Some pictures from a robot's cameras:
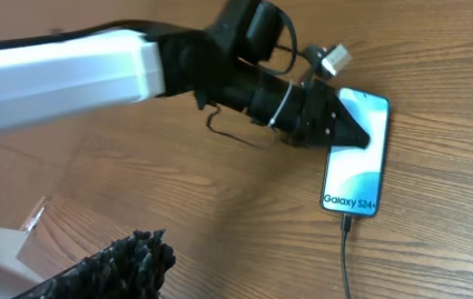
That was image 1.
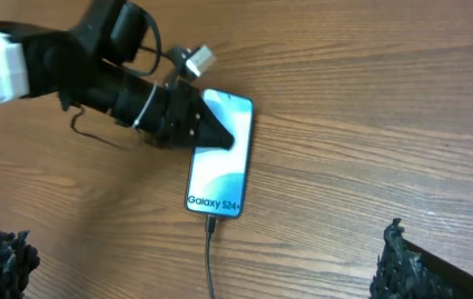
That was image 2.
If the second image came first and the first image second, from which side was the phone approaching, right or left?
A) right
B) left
B) left
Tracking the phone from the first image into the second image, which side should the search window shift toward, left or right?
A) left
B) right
A) left
